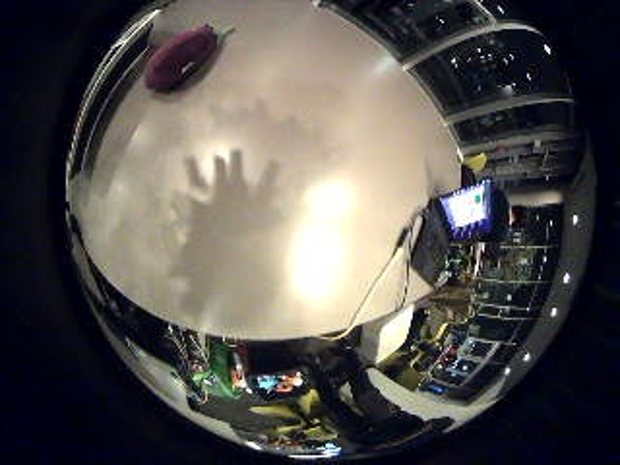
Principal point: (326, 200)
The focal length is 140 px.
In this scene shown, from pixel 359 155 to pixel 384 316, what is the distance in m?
1.388

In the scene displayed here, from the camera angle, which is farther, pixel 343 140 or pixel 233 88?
pixel 343 140

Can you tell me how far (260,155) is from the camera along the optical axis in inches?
7.99

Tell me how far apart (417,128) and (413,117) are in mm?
48

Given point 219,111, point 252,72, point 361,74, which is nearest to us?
point 219,111

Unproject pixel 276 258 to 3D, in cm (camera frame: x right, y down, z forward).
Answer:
(-8.1, 9.7, 20.5)

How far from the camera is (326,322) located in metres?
0.239

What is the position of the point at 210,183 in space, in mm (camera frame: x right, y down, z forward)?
(-163, -17, 164)

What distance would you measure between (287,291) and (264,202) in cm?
15.1

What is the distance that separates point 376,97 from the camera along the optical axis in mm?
359

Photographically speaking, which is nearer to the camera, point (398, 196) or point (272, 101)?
point (272, 101)

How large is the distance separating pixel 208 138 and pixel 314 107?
19.5 centimetres

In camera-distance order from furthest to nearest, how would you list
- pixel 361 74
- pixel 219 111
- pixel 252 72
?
pixel 361 74 > pixel 252 72 > pixel 219 111

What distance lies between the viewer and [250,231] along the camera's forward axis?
190mm

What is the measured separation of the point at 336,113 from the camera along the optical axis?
0.918 feet

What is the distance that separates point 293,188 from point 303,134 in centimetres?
9.7

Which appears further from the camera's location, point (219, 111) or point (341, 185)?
point (341, 185)

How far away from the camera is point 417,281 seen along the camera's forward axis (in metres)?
0.431

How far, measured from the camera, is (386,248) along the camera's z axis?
1.099ft

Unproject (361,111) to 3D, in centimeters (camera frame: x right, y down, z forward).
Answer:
(7.9, -20.4, 31.9)

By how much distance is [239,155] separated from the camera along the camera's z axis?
18.7 centimetres

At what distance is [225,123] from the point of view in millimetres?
175

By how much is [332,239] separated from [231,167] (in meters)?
0.202
